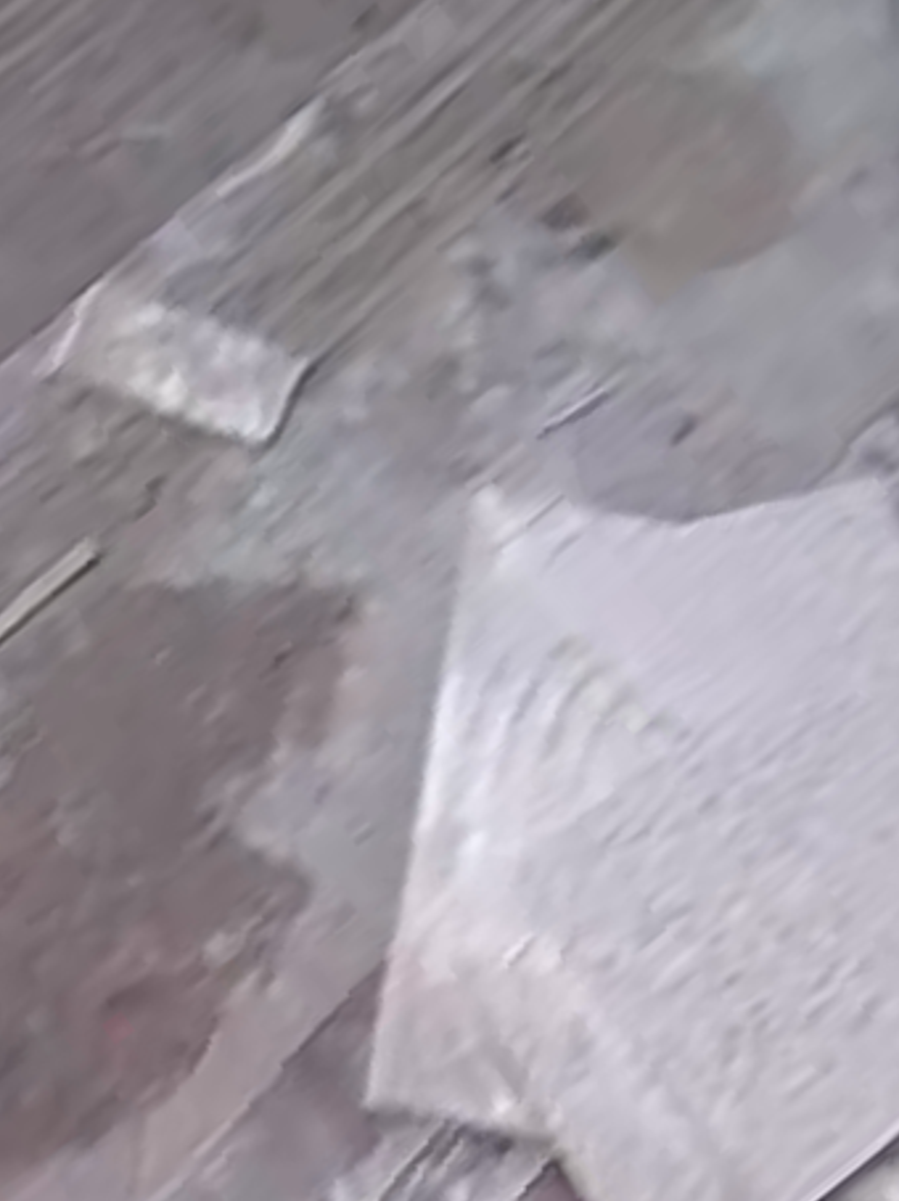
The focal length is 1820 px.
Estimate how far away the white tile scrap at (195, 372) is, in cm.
90.7
